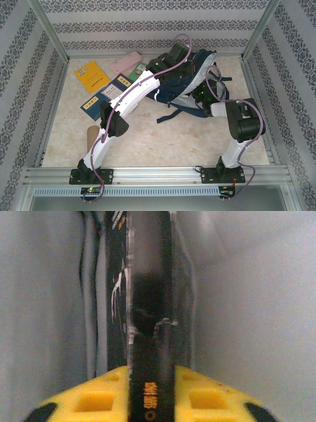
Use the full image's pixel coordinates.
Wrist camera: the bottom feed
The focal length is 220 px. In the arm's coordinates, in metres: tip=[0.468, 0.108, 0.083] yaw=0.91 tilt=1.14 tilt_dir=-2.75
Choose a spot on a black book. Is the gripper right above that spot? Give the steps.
Black book: at (150, 297)
Spot straight below the gripper: (258, 356)
Gap right in the image: about 0.026 m (measured parallel to the ground, though from here the point appears left of the landing spot)
Gap up in the image: about 0.034 m
Image right, in the arm's axes = (cos(yaw), sin(yaw)) = (cos(0.91), sin(0.91)) = (0.614, 0.790)
Image up, in the arm's axes = (-sin(yaw), cos(yaw)) = (-0.790, 0.614)
Move = gap right * image right + gap up * image up = 0.026 * (0.614, 0.790) + 0.034 * (-0.790, 0.614) = (-0.011, 0.041) m
New position = tip + move = (0.468, 0.108) + (-0.011, 0.041) = (0.457, 0.149) m
Length of the move = sqrt((-0.011)^2 + 0.041^2) = 0.042 m
Lined up (within 0.02 m)? 0.042 >= 0.02, so no
